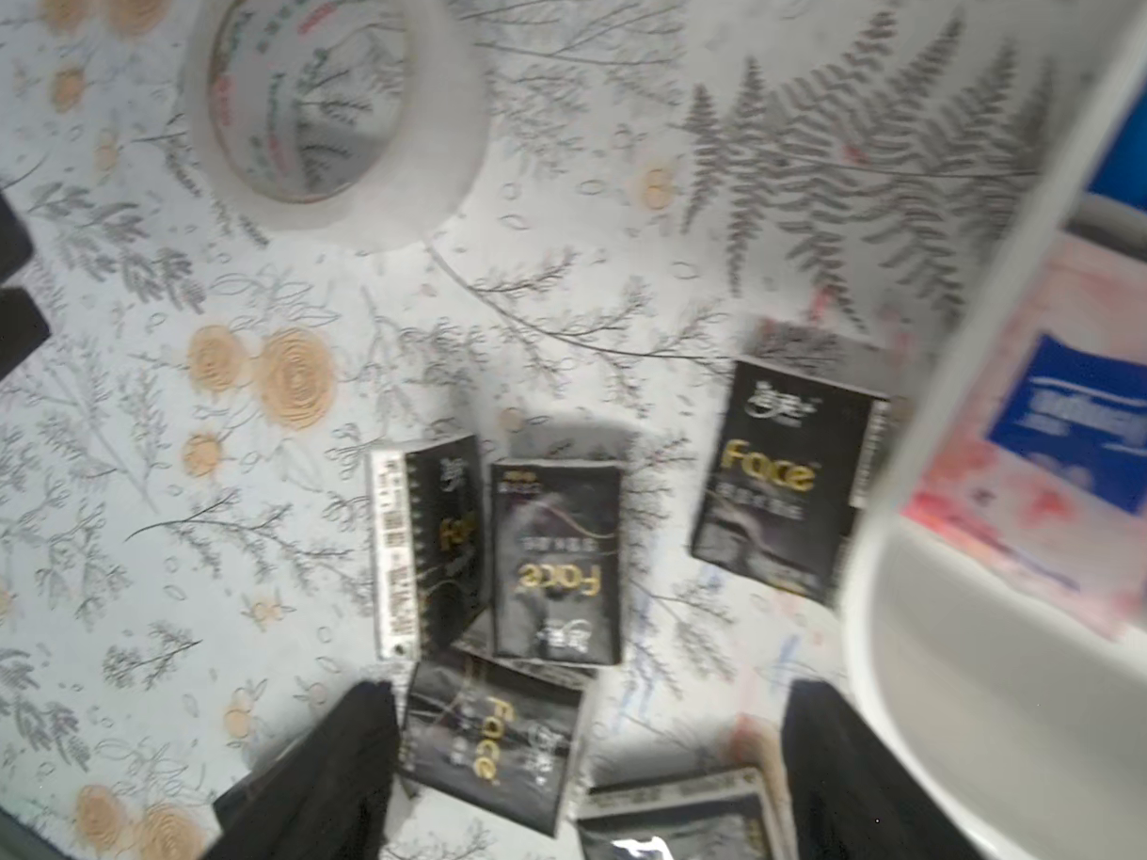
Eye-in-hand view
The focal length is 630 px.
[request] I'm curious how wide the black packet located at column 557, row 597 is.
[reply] 4.3 centimetres.
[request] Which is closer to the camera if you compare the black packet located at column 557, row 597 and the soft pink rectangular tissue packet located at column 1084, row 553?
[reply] The soft pink rectangular tissue packet.
